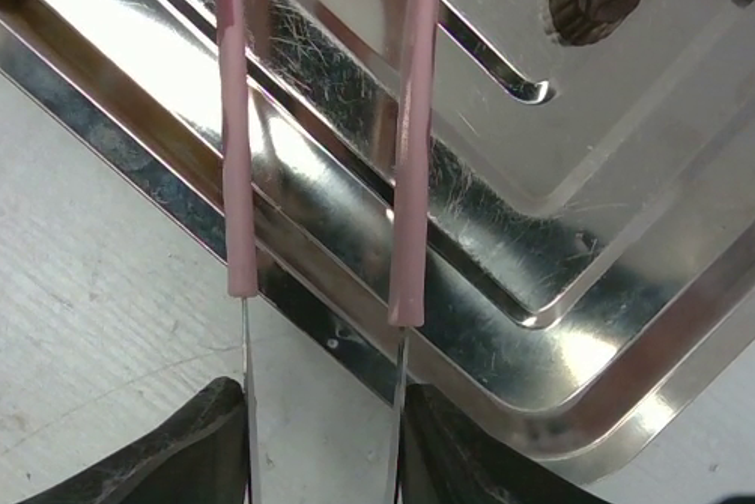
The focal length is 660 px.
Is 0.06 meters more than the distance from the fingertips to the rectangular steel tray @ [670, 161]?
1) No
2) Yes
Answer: 1) No
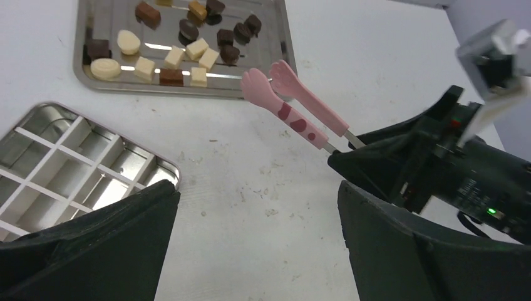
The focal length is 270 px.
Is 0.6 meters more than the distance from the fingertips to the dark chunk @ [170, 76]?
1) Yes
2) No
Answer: 1) Yes
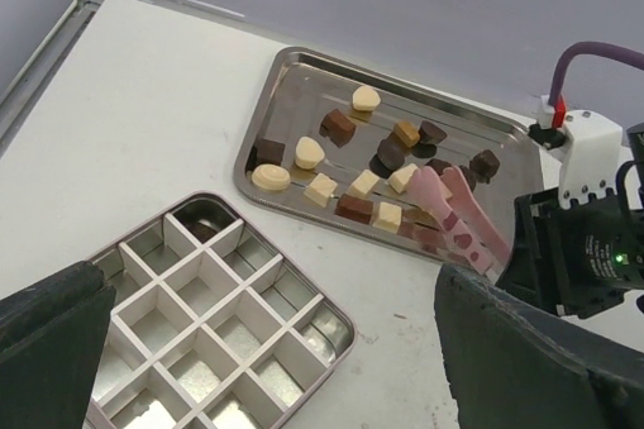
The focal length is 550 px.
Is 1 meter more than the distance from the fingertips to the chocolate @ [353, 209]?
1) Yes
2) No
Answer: 1) Yes
